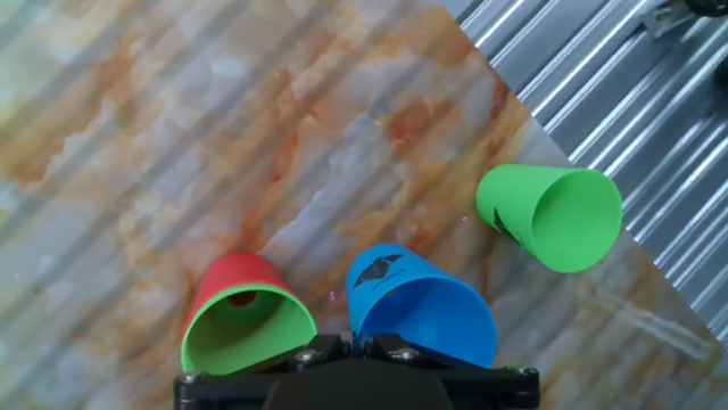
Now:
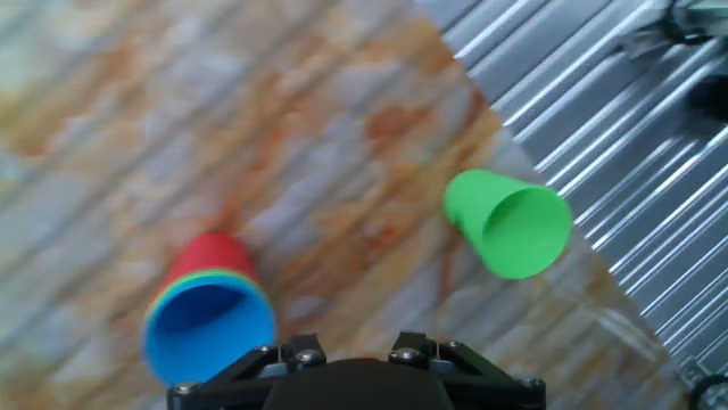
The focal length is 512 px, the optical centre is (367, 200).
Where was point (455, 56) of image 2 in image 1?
[475, 44]
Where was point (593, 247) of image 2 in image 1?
[635, 240]
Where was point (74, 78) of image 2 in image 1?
[73, 93]
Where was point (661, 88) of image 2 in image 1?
[684, 70]
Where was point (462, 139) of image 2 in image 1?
[488, 133]
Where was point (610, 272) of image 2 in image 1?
[655, 265]
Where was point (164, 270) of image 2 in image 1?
[181, 299]
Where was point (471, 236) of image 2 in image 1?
[515, 231]
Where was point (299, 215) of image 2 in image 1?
[323, 227]
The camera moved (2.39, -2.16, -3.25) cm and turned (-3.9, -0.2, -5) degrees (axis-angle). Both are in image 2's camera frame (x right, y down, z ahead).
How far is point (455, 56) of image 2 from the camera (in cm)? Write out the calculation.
Same point in image 1: (475, 44)
Lens distortion: small
Without the rotation = (475, 44) rotated by (3.9, 0.2, 5) degrees = (494, 15)
Disparity in y = 15 - 56 = -41 px
Pixels from centre = 15 - 200 = -185 px
Depth = (focal length × move down - pixels from centre × move ahead) / disparity = (512 × (-2.16) - (-185) × (-3.25)) / (-41) = (-1105.92 - 601.25) / (-41) = -1707.17 / (-41) = 41.6 cm
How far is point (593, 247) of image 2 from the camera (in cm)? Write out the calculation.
Same point in image 1: (635, 240)
Lens distortion: small
Without the rotation = (635, 240) rotated by (3.9, 0.2, 5) degrees = (633, 228)
Disparity in x = 633 - 593 = 40 px
Pixels from centre = 633 - 367 = 266 px
Depth = (focal length × move right - pixels from centre × move ahead) / disparity = (512 × 2.39 - 266 × (-3.25)) / 40 = (1223.68 - (-864.5)) / 40 = 2088.18 / 40 = 52.2 cm
